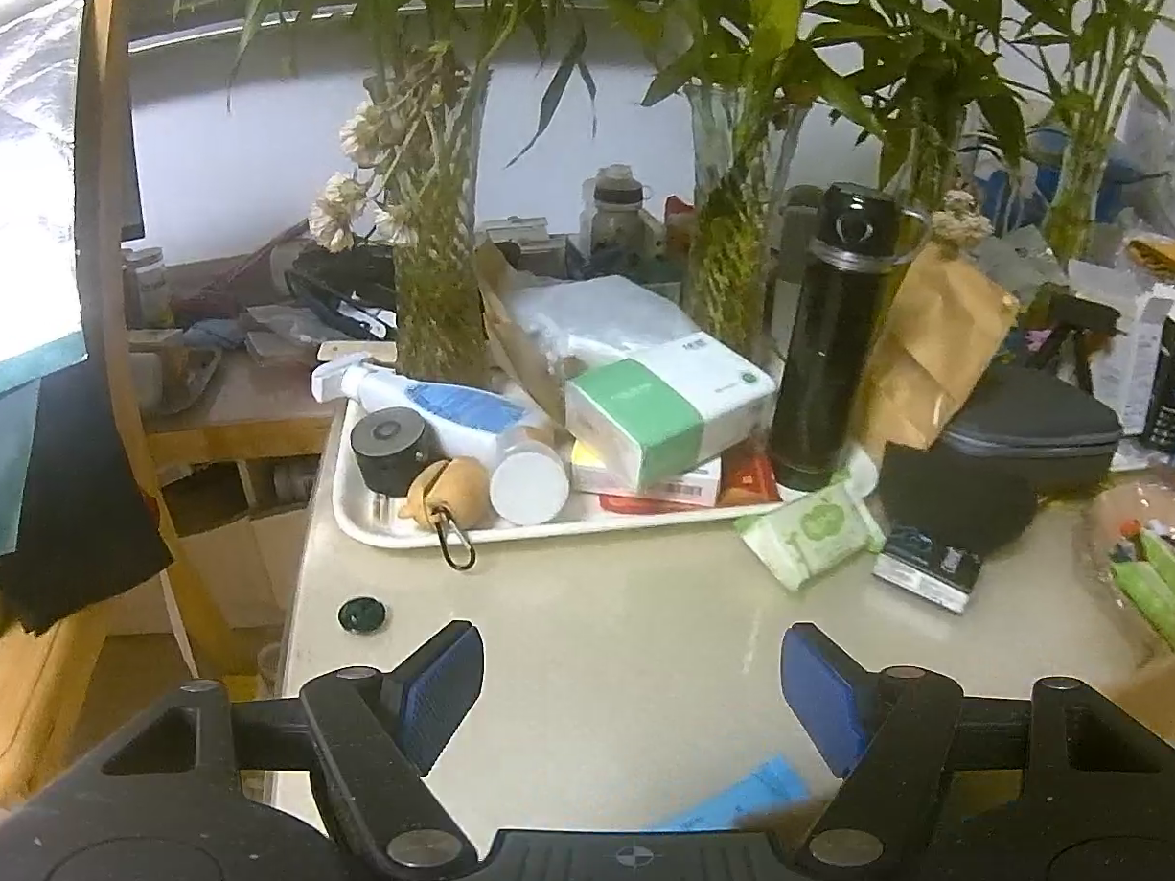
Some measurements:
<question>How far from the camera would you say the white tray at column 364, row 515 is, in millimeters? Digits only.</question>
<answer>490</answer>
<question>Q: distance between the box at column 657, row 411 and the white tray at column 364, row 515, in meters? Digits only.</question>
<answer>0.224</answer>
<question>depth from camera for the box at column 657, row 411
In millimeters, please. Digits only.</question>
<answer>490</answer>
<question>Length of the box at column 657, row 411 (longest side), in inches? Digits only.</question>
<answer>5.7</answer>
